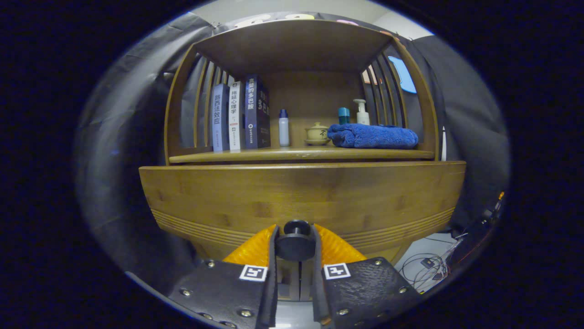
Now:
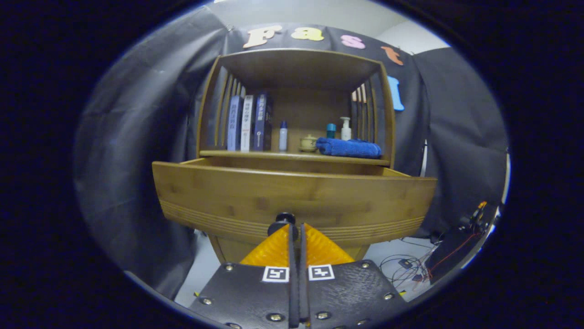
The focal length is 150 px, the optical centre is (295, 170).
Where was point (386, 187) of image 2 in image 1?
moved
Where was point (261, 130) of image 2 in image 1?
[253, 122]
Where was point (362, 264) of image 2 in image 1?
on the gripper
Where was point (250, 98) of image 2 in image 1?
[236, 84]
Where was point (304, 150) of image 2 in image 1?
[312, 143]
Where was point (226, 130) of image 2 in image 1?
[209, 127]
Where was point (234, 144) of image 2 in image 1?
[221, 143]
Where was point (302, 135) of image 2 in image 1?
[308, 125]
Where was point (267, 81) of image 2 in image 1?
[258, 66]
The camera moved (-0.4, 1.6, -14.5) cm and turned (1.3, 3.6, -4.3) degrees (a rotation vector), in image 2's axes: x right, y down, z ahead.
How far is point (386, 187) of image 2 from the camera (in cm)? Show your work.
In image 1: it moved, so can't triangulate
Depth by eye ≈ 16.1 cm
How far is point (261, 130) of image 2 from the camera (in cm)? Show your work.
In image 1: (253, 122)
Lens distortion: too large to triangulate
Depth by eye ≈ 52.5 cm
